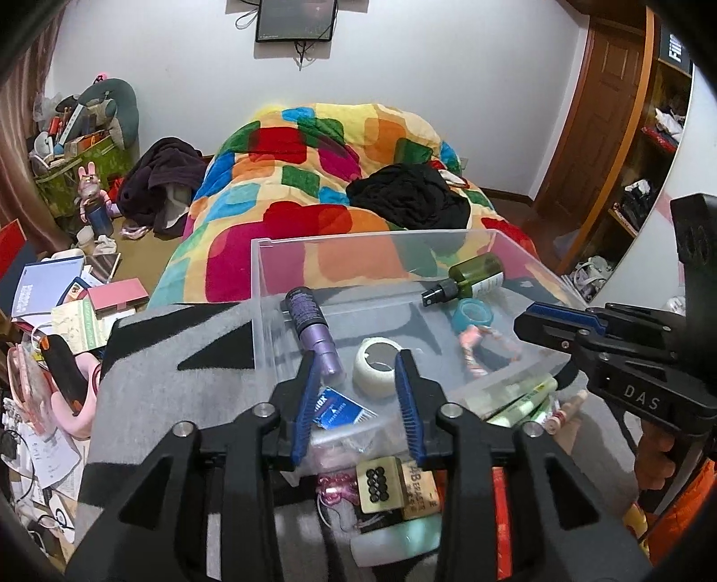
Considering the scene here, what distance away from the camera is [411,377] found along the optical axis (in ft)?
0.31

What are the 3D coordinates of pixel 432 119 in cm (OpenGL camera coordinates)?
(48.4, 111.6, -151.7)

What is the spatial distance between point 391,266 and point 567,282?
1493 mm

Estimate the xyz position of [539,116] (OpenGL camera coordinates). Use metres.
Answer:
(1.427, 1.365, -1.507)

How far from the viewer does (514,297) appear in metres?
0.26

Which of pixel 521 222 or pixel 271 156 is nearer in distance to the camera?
pixel 271 156

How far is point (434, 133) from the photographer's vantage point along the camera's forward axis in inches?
32.91

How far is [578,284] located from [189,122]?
2.41 meters

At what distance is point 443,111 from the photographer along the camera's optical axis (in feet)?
4.85

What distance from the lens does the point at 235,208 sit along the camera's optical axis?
0.50 metres

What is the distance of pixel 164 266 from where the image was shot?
1.958 feet

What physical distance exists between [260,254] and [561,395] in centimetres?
30.8

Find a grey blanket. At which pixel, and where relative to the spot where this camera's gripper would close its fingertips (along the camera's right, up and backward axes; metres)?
(179, 394), offset (-0.131, -0.043, -0.029)

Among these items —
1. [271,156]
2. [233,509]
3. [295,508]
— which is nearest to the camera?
[233,509]

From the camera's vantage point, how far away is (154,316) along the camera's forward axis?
0.22 m

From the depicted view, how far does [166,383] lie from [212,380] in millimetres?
40

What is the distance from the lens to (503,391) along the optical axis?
0.492ft

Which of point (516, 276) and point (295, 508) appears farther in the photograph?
point (516, 276)
